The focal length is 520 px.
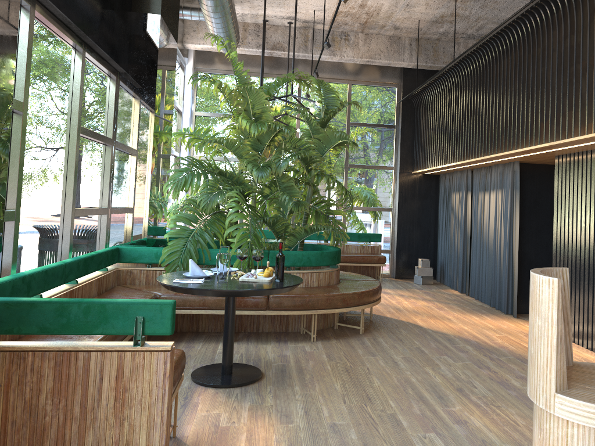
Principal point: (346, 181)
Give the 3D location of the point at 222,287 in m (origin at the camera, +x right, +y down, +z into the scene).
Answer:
(-0.86, 0.73, 3.55)

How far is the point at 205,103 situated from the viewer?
9618 millimetres

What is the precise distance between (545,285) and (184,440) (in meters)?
2.18

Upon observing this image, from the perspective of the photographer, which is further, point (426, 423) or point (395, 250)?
point (395, 250)

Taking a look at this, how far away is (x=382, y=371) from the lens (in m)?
4.24

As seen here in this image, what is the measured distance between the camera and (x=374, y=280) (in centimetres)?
621

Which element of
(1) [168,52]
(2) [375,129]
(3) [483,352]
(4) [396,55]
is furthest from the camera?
(2) [375,129]

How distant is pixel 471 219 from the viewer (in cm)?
826

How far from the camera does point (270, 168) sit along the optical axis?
19.1 ft

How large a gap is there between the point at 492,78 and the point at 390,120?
3.70 metres

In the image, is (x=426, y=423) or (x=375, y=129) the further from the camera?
(x=375, y=129)

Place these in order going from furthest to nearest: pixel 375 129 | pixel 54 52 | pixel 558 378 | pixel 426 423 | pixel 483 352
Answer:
pixel 375 129
pixel 483 352
pixel 54 52
pixel 426 423
pixel 558 378

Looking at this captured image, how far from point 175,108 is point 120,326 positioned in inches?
274

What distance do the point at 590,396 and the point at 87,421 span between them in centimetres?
217

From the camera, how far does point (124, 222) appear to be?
529cm

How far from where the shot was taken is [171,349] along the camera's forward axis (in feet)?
8.14

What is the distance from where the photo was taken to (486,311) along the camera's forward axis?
6966 millimetres

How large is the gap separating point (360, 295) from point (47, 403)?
3.31 meters

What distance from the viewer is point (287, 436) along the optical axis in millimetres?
2981

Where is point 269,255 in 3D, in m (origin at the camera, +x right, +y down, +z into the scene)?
(-0.80, 0.77, 5.39)

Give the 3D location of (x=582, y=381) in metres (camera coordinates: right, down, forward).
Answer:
(0.90, 0.76, 1.96)

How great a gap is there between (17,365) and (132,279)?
9.49 ft

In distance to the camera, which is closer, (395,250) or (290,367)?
(290,367)
